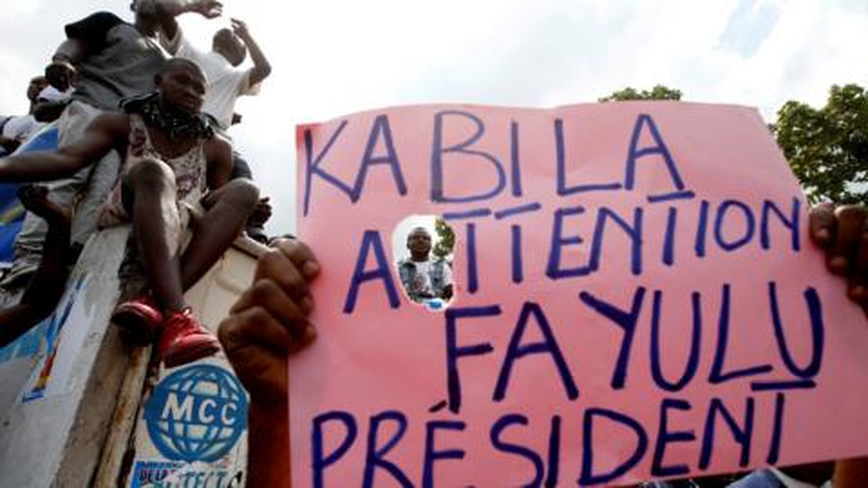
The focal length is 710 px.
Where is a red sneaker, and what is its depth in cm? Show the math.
Position in the image: (185, 340)
Edges: (161, 337), (219, 346)
Size in pixels = √((219 - 161)² + (346 - 337)²) = 59 px
True size ≈ 20.0 cm
Depth = focal length · true size / size in pixels = 710 · 20.0 / 59 = 240.7 cm
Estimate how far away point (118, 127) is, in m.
3.296
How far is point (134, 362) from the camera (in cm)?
265.3
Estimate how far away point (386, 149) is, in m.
1.771
